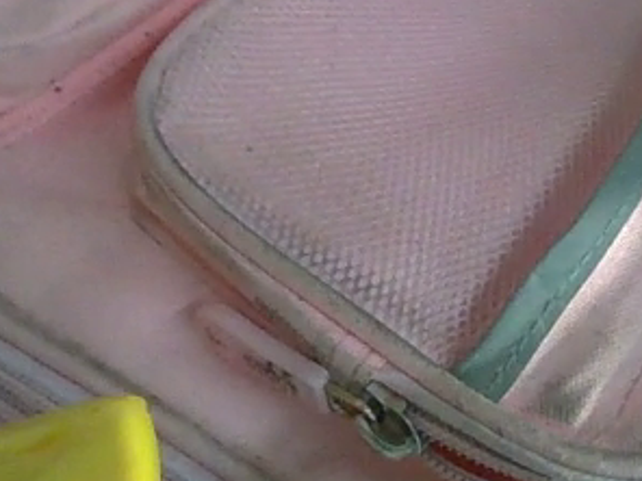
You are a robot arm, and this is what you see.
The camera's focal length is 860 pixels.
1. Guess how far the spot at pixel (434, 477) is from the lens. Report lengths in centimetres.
Depth: 14.9 centimetres.
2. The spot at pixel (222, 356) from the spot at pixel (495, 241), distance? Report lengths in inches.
~2.1 inches
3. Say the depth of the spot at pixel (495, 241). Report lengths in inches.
Close to 6.1 inches.
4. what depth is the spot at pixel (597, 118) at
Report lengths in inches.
That's 6.9 inches.
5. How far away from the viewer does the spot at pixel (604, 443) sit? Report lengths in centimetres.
About 13.8 centimetres from the camera.
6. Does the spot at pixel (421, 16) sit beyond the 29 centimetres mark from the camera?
no
